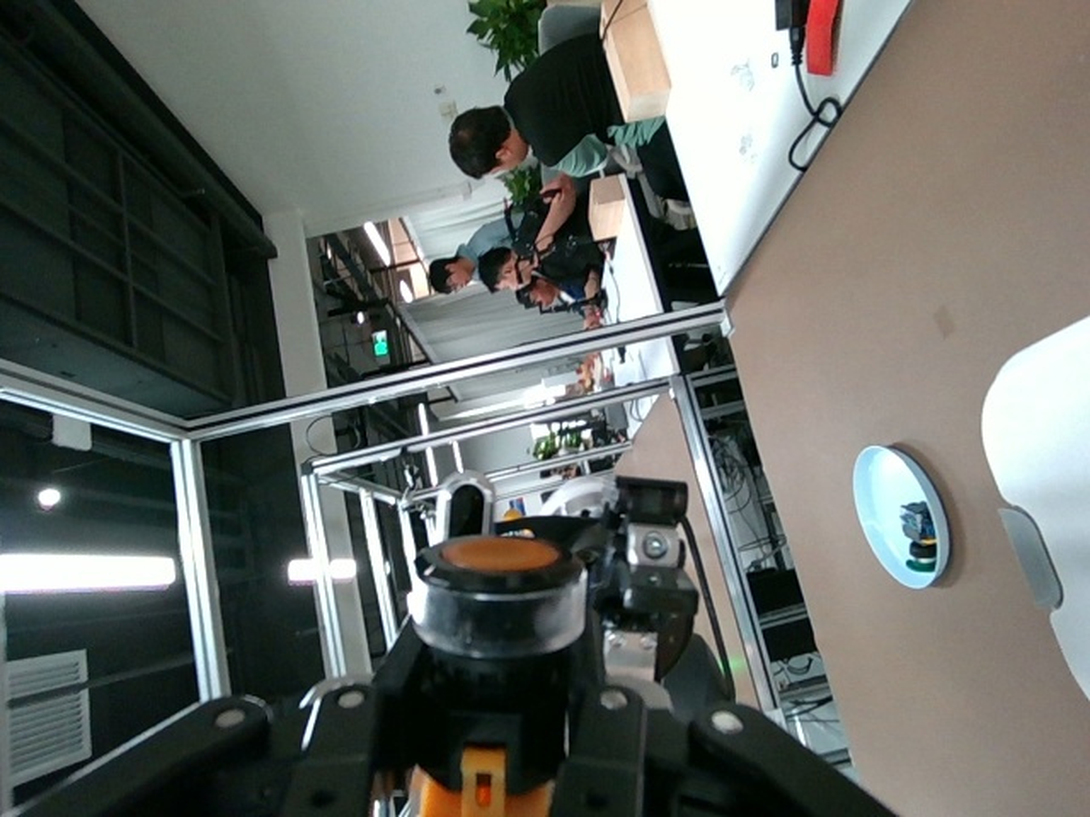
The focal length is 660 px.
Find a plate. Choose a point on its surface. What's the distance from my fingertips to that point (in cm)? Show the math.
Where the fingertips would meet: pixel (505, 651), depth ≈ 16.4 cm
Plate: pixel (891, 484), depth ≈ 83.2 cm
Forward = object depth − fingertip depth = 83.2 − 16.4 = 66.8 cm
Right of the fingertips ≈ 44.6 cm
Down from the fingertips ≈ 3.3 cm
Distance = √(forward² + right² + down²) = √(66.8² + 44.6² + 3.3²) = 80.4 cm
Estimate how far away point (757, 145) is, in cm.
104.3
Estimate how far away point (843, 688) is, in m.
1.18
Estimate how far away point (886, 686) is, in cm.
101.2
